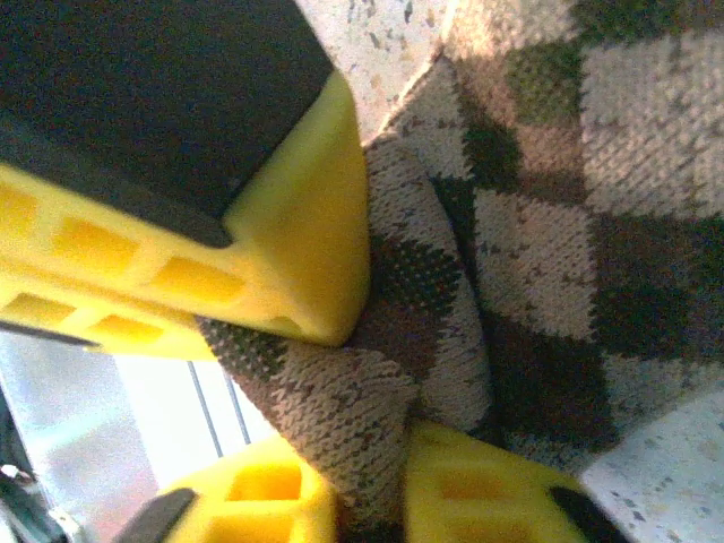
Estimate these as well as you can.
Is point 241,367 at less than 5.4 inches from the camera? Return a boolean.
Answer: true
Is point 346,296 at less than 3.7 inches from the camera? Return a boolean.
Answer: true
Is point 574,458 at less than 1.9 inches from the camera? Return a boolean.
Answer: false
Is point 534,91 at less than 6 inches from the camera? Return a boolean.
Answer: true
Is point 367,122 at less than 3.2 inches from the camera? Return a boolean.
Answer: false
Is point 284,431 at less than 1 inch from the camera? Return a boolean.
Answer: false
